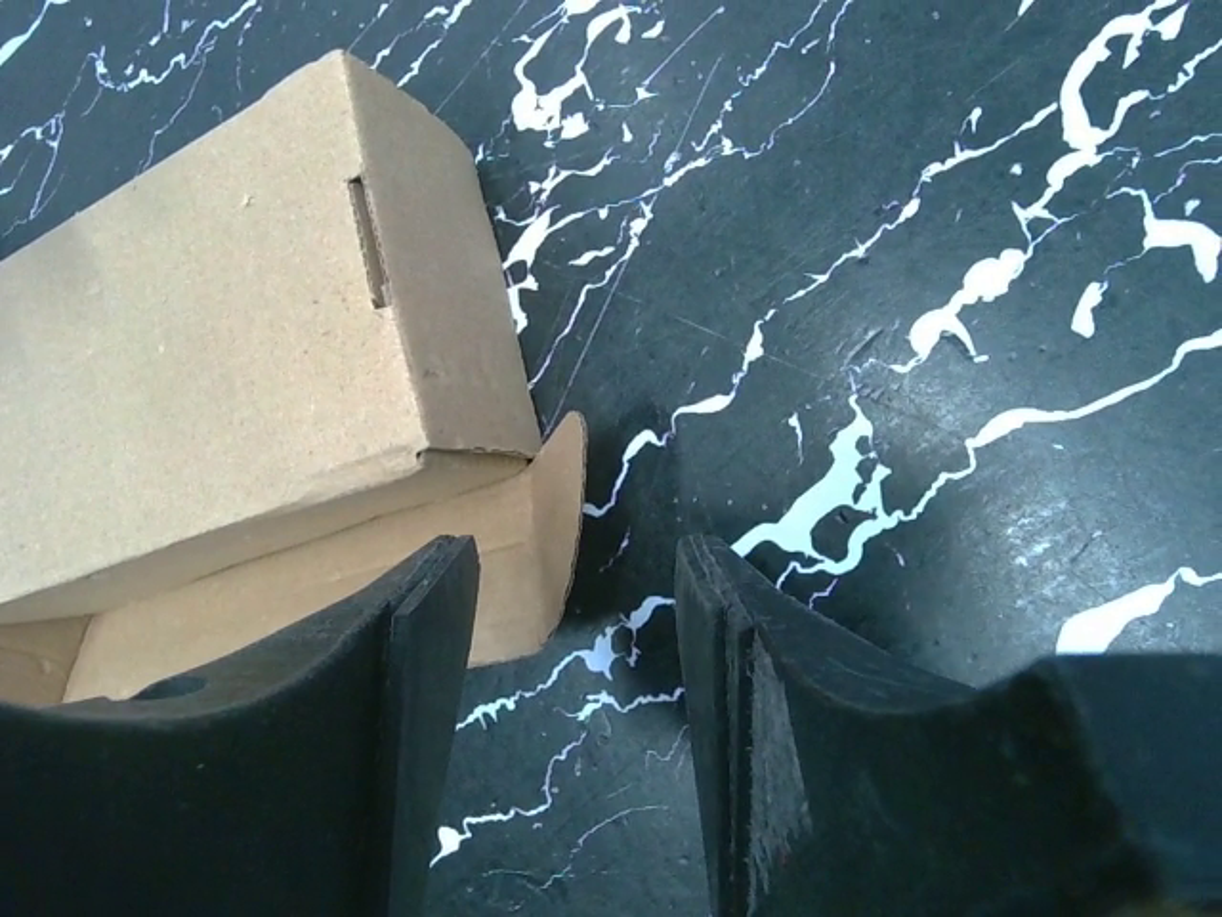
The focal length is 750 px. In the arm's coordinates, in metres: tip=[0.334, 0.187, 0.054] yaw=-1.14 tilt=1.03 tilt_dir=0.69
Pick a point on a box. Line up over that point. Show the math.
Box: at (260, 358)
Spot straight below the gripper: (638, 547)
Gap right in the picture: about -0.067 m
Gap up in the picture: about 0.041 m
Picture right, in the arm's axes = (cos(yaw), sin(yaw)) = (cos(-1.14), sin(-1.14)) = (0.418, -0.909)
Picture up, in the arm's axes = (-sin(yaw), cos(yaw)) = (0.909, 0.418)
Move = gap right * picture right + gap up * picture up = -0.067 * (0.418, -0.909) + 0.041 * (0.909, 0.418) = (0.009, 0.078) m
Target = tip + move = (0.334, 0.187) + (0.009, 0.078) = (0.343, 0.265) m
Distance to move = sqrt(0.009^2 + 0.078^2) = 0.079 m
Lined up before moving (within 0.02 m)? 0.079 >= 0.02, so no
